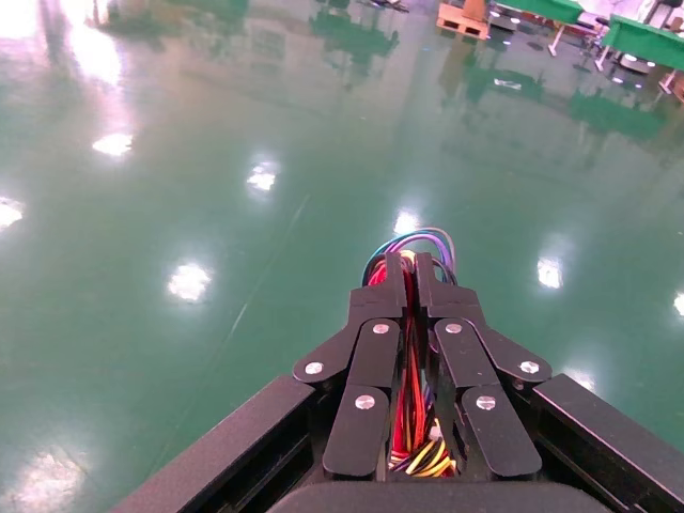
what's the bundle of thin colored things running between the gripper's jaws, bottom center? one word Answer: Wires
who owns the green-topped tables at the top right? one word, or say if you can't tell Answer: Unknown
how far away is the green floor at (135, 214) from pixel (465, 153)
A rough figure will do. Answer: They're about 2.0 metres apart.
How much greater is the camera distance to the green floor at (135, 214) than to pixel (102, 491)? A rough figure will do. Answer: By about 0.8 metres.
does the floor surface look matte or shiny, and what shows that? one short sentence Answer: It looks shiny, with bright light reflections scattered across it.
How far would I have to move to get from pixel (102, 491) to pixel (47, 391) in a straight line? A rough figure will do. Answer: roughly 0.3 metres
